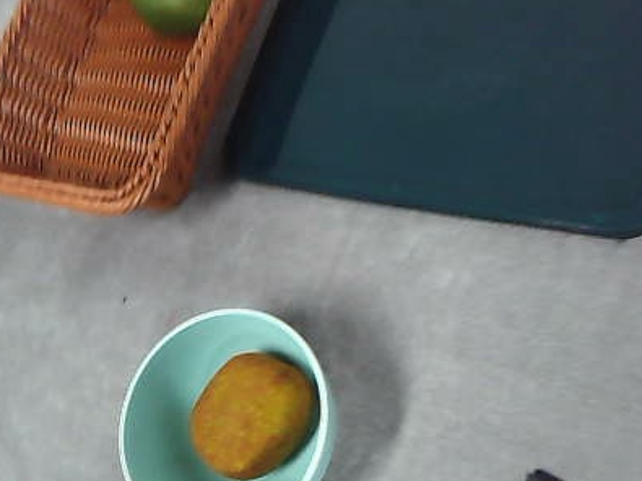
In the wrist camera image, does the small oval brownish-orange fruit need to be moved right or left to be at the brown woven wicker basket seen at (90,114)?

Left.

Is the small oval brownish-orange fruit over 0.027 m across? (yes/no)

Yes.

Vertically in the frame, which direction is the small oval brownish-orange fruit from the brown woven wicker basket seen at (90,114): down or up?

Down.

